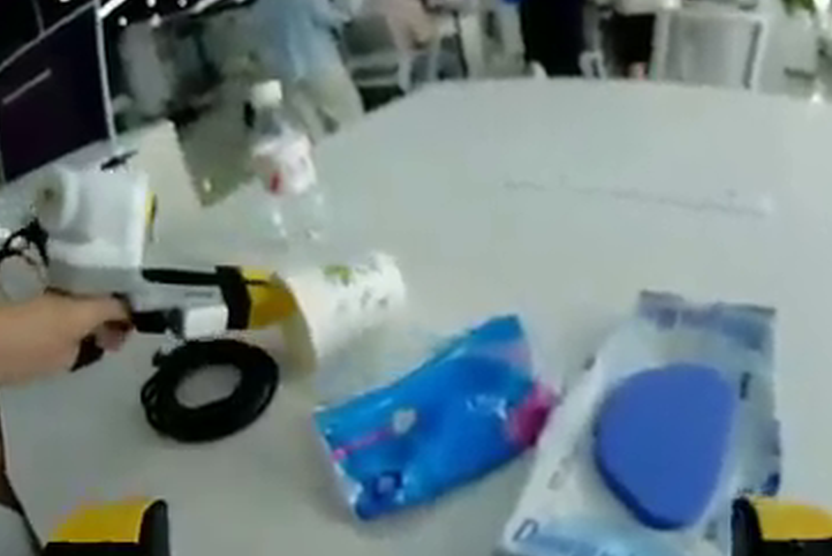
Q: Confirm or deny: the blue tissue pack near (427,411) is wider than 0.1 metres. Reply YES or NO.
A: NO
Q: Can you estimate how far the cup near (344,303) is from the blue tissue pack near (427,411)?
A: 9.8 centimetres
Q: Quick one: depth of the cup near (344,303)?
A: 31.2 centimetres
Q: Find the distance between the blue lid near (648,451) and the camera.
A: 22.1 centimetres
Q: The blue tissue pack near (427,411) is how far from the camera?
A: 25.6 centimetres
